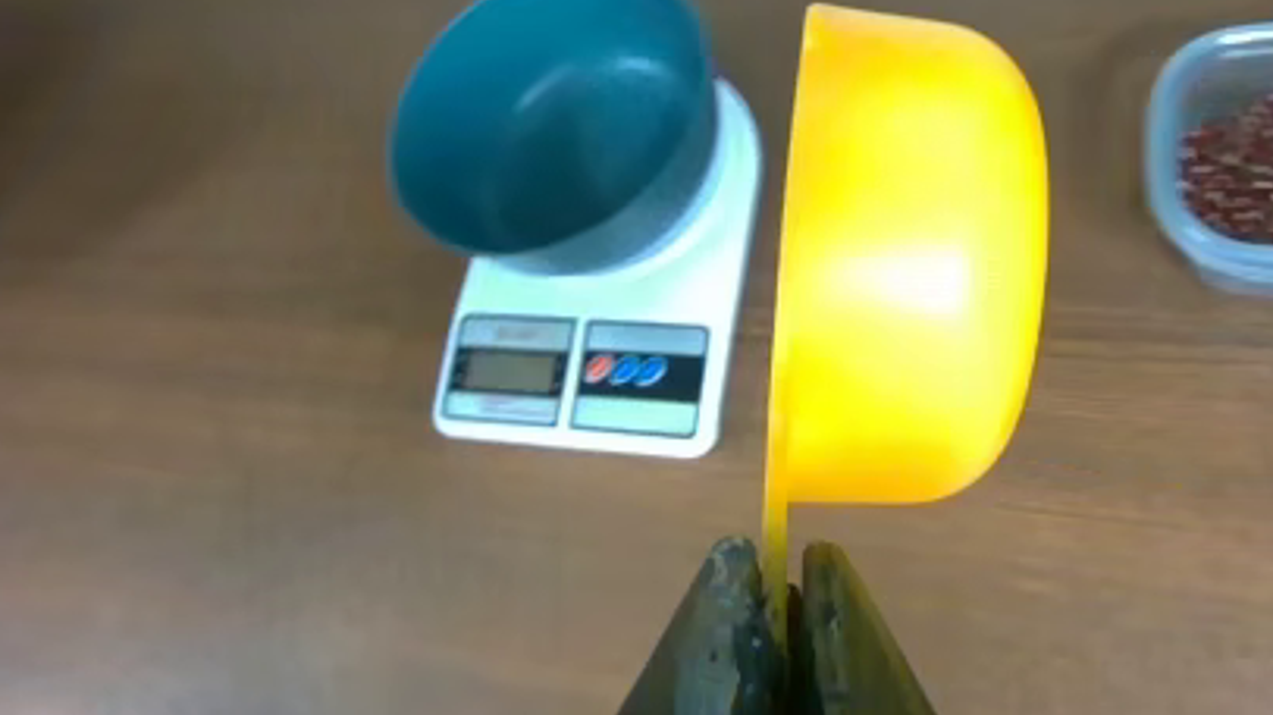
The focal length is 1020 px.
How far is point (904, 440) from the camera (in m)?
0.103
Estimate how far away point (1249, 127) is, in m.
0.455
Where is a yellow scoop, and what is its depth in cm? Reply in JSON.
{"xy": [913, 236], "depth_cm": 9.9}
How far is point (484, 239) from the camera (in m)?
0.505
